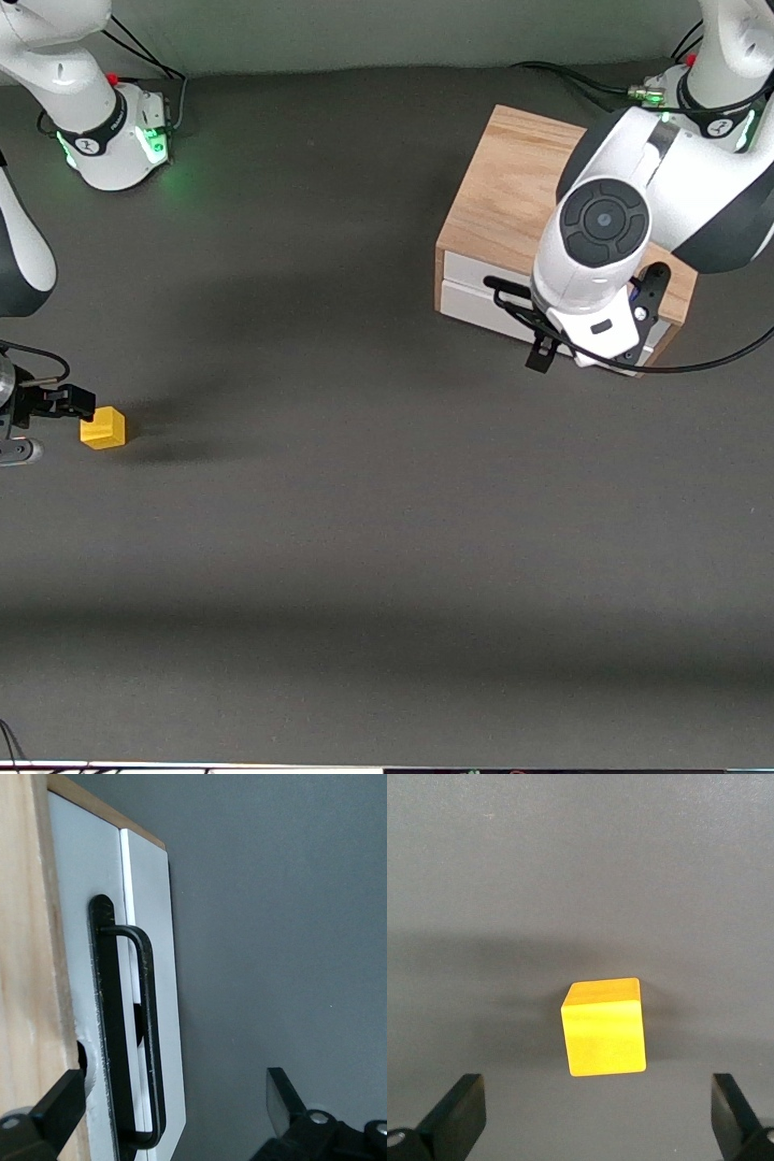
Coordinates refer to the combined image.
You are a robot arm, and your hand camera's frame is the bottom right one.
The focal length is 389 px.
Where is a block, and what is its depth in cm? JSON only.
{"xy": [605, 1027], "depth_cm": 24.1}
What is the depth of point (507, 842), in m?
0.267
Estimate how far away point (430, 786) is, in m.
0.260
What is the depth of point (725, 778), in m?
0.254
